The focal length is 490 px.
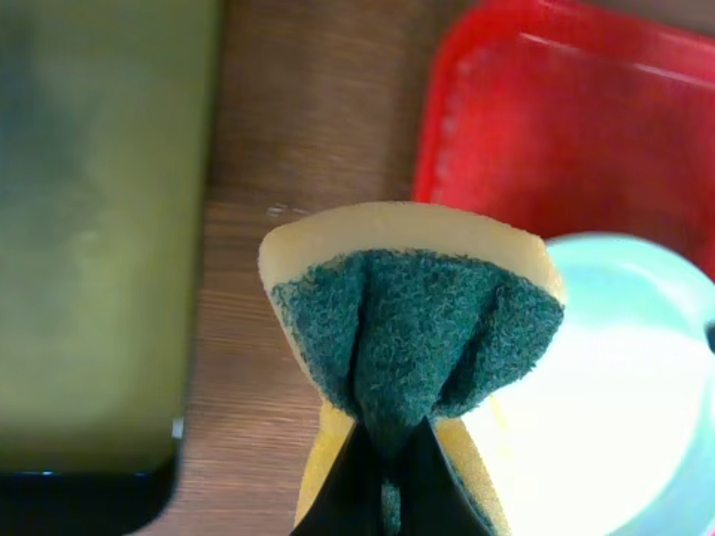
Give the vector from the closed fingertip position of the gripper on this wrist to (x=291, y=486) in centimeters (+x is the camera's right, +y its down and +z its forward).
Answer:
(-3.8, 7.1, 14.0)

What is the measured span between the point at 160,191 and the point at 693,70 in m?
0.274

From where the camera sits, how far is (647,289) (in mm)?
238

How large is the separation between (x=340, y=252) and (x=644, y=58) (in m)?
0.243

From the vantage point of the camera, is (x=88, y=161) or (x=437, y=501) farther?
(x=88, y=161)

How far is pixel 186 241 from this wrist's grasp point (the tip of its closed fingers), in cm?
15.3

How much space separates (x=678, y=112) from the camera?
0.801ft

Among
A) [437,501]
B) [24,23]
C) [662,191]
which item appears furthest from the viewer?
[662,191]

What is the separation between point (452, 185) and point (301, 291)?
0.551ft

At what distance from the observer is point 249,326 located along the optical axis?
227 mm

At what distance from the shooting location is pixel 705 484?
0.247m

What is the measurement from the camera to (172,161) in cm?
21.4

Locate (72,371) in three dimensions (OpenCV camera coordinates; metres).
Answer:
(-0.122, 0.044, 0.216)

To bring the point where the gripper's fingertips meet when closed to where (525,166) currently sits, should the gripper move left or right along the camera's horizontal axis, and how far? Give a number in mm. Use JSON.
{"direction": "right", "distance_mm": 77}

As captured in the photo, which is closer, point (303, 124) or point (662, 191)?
point (303, 124)

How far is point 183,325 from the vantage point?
0.220 meters

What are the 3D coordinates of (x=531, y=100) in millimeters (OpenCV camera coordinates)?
(86, -83, 233)

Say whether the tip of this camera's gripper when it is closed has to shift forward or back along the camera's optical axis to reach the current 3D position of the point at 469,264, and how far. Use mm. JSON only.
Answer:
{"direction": "back", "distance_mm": 18}

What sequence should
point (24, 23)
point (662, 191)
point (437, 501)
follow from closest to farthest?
1. point (437, 501)
2. point (24, 23)
3. point (662, 191)

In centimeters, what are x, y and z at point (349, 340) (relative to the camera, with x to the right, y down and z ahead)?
(-0.1, 1.2, 8.2)

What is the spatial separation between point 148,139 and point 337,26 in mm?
98

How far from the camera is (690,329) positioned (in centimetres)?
24.2

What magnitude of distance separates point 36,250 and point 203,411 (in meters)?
0.098

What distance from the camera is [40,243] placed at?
21.0cm

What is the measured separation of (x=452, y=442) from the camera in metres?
0.091

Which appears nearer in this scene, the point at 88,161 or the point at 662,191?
the point at 88,161

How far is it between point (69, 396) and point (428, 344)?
19.7 centimetres
